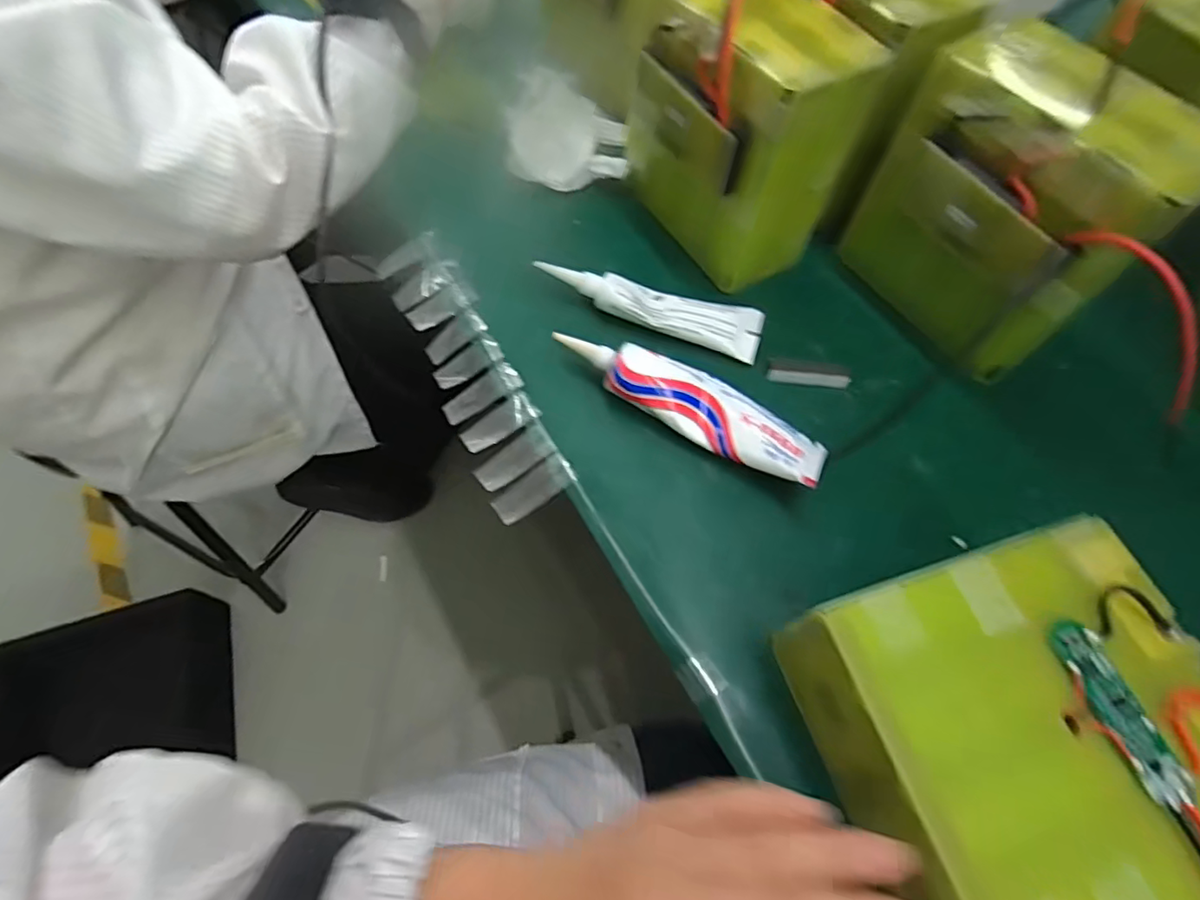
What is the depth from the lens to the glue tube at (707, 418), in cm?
34.6
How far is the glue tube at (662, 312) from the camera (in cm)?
39.1
